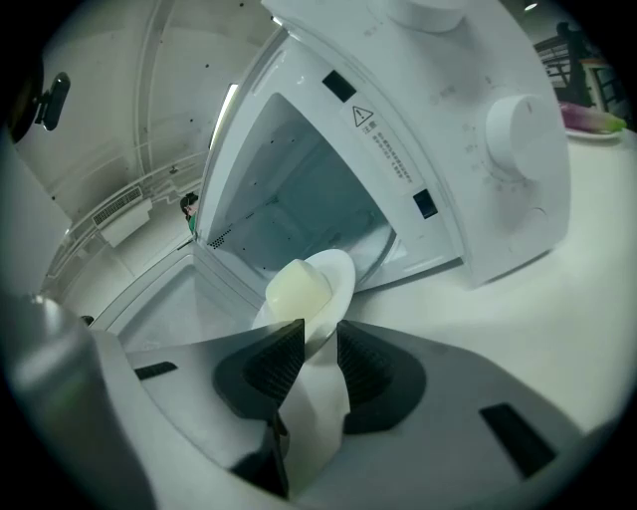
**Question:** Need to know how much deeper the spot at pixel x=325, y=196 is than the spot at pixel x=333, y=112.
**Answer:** Approximately 31.3cm

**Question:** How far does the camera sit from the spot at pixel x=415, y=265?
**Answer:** Approximately 13.2cm

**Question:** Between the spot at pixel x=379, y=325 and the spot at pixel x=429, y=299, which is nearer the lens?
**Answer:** The spot at pixel x=429, y=299

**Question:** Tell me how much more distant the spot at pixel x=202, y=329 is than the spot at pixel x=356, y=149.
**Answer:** Approximately 9.9cm

